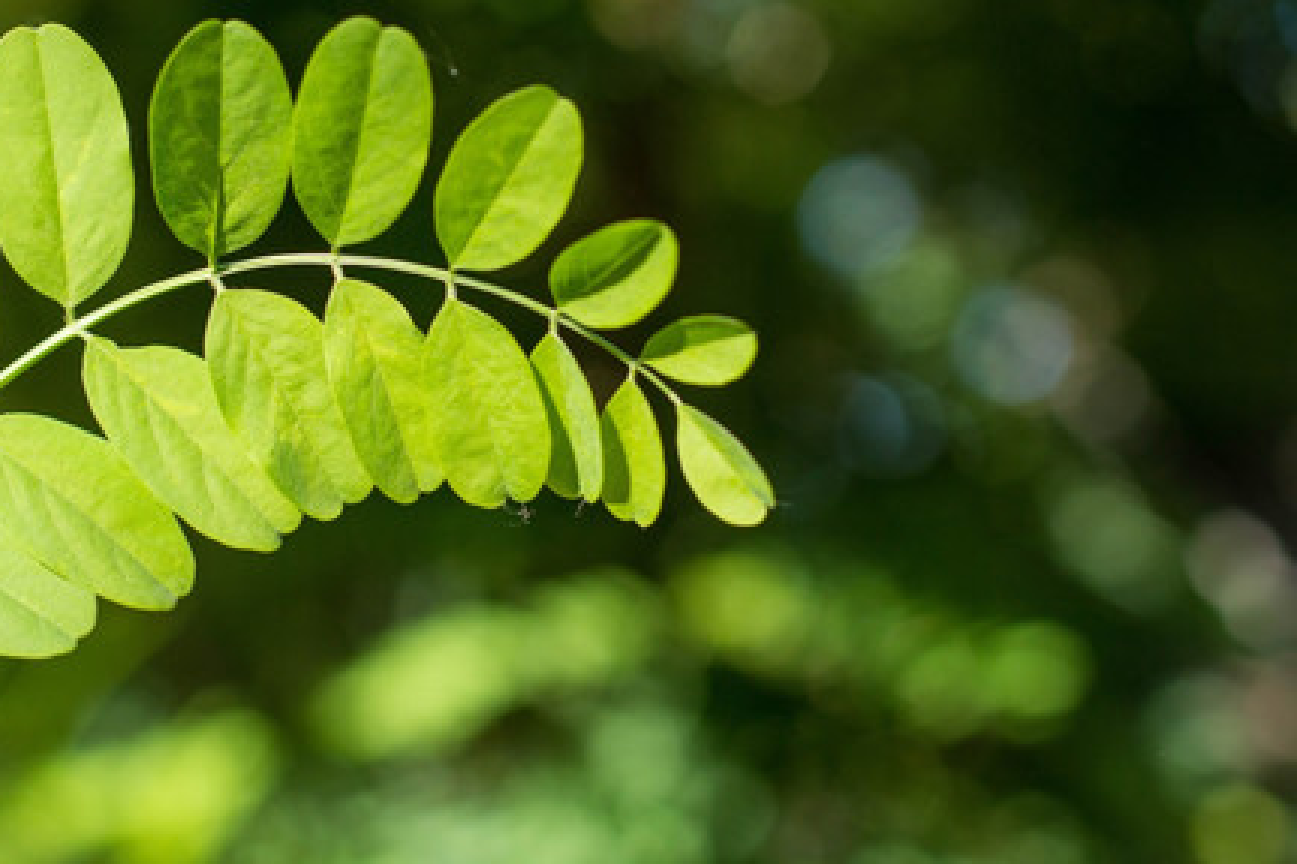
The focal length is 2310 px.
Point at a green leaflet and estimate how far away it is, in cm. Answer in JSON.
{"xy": [55, 161], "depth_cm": 32.7}
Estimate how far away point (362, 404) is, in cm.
32.1
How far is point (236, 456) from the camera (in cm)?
32.4
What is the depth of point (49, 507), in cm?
32.0
